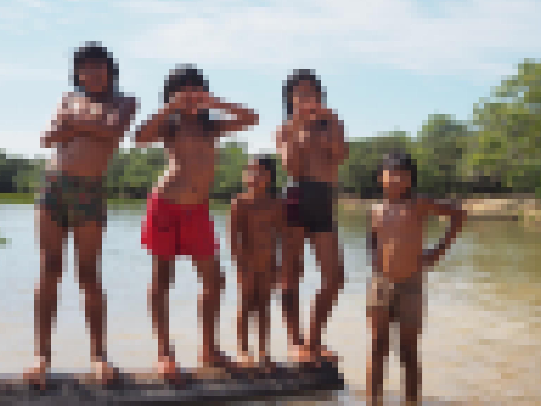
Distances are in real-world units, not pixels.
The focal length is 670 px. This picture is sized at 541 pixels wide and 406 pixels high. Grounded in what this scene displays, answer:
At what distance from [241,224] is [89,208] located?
144 cm

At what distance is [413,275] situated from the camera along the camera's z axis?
5331 mm

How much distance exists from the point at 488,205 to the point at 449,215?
157 ft

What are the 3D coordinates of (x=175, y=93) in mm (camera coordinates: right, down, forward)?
(-782, -905, 5541)

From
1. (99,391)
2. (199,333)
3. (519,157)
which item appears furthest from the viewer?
(519,157)

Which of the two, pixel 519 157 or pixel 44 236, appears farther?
pixel 519 157

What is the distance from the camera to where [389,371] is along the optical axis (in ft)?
21.3

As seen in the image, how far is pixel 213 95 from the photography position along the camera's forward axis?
18.3ft

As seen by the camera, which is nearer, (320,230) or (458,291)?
(320,230)

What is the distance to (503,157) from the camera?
46.4 meters

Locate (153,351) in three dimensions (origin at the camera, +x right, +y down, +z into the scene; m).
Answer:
(-1.25, 1.59, 7.17)

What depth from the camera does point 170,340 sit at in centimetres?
766

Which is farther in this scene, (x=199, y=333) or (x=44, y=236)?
(x=199, y=333)

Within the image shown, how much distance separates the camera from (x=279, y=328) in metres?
8.37

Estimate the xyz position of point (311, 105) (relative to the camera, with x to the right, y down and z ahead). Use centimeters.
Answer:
(37, -88, 607)

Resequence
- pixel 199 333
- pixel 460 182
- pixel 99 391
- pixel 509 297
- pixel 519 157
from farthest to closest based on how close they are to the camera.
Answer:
pixel 460 182, pixel 519 157, pixel 509 297, pixel 199 333, pixel 99 391

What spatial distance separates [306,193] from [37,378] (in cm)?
272

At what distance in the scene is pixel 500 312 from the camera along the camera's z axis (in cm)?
950

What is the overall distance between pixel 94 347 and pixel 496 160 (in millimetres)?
46257

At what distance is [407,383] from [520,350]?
7.77ft

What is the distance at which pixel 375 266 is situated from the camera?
548 cm

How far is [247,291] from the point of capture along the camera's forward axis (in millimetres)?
6229

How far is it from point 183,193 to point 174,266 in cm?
64
